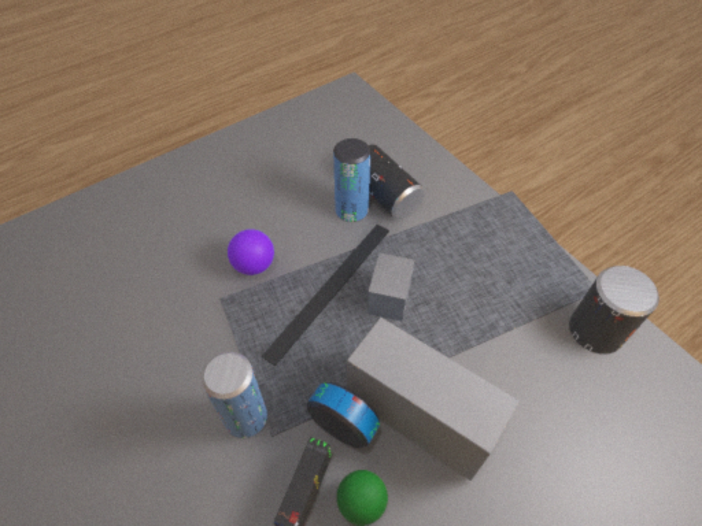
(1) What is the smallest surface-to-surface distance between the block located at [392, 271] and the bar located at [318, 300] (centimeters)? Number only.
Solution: 3
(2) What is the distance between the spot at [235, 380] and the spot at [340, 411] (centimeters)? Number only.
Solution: 12
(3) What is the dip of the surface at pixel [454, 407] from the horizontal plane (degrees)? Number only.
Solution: 0
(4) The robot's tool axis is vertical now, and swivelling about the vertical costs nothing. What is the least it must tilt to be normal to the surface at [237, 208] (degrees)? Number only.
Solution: 0
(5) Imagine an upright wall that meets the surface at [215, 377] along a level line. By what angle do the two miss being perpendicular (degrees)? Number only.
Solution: 0
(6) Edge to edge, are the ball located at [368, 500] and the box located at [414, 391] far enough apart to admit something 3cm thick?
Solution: Yes
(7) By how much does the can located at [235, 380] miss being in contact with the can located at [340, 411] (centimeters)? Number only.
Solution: 5
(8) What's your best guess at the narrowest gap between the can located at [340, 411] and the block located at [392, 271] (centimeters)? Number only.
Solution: 14
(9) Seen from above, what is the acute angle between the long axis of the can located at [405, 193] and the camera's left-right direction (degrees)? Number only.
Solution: 54
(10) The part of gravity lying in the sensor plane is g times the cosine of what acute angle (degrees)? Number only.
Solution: 54
